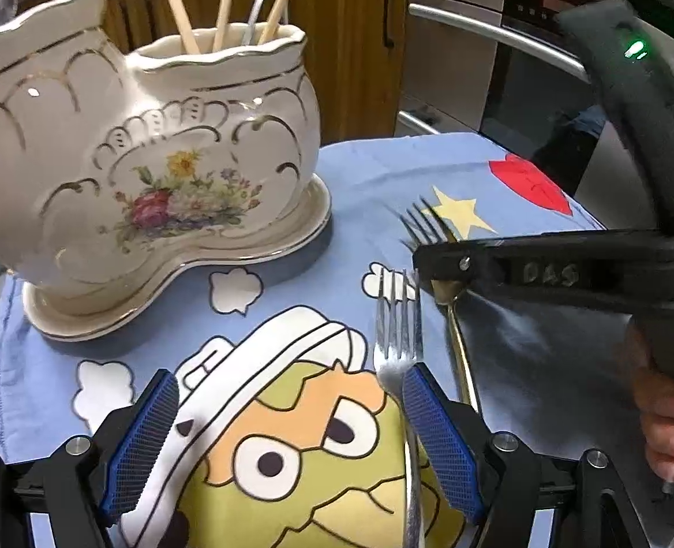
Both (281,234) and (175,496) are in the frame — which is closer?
(175,496)

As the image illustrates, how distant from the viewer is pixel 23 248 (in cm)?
9.3

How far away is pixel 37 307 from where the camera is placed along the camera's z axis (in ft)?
0.443

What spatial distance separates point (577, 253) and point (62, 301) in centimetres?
20.2

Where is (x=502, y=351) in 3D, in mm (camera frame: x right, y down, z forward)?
(87, 39, 167)

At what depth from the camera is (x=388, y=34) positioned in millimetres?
575

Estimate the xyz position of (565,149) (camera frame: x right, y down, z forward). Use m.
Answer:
(0.331, -0.175, 0.409)

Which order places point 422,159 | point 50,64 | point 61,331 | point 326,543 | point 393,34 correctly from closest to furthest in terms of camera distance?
1. point 50,64
2. point 326,543
3. point 61,331
4. point 422,159
5. point 393,34

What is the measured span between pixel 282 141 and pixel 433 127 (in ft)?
1.851

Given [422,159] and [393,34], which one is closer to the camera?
[422,159]

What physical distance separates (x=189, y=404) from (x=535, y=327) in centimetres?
18.2

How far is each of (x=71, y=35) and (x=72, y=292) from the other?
0.107m

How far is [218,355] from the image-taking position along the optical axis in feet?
0.513

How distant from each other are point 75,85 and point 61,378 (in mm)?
137

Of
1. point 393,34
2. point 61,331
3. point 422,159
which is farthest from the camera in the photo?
point 393,34

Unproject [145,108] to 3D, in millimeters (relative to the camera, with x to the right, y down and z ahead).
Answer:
(-69, -62, 108)

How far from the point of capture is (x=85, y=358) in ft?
0.464

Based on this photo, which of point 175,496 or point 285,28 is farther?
point 285,28

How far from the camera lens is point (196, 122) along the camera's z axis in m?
0.116

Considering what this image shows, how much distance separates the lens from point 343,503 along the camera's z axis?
11.7cm

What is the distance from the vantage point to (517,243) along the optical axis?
0.101 m

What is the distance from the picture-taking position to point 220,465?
12.2 cm

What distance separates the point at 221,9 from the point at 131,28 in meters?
0.794
